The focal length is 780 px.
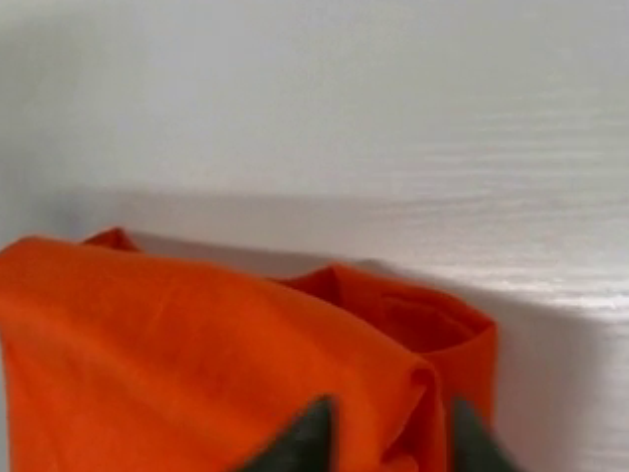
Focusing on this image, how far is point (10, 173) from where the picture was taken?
1.385 feet

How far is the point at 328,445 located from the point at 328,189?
176mm

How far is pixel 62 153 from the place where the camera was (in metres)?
0.395

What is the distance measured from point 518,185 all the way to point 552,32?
4.8 cm

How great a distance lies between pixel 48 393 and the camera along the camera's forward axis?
0.313 meters

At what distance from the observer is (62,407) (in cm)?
30.7

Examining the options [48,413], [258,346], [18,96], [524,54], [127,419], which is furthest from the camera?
[18,96]

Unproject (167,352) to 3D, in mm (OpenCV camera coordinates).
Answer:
(-45, 37, 249)

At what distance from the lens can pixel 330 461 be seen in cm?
13.2

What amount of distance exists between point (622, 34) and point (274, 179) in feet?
0.462

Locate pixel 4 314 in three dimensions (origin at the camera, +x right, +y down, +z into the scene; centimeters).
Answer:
(-11.5, 3.0, 30.8)

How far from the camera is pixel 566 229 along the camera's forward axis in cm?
23.8

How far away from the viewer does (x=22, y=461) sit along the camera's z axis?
1.101ft

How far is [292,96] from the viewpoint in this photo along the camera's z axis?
0.309 m

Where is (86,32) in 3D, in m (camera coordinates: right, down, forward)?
(-0.103, -0.092, 0.386)

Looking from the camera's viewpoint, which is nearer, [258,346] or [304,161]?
[258,346]

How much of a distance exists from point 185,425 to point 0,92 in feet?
0.843

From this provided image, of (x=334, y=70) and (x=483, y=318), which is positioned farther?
(x=334, y=70)

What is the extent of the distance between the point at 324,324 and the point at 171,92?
0.565 ft

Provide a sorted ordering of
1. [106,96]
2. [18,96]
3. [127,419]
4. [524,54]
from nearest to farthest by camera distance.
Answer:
[524,54] → [127,419] → [106,96] → [18,96]

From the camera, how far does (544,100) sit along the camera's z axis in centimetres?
24.5

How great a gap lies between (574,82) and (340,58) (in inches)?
3.61
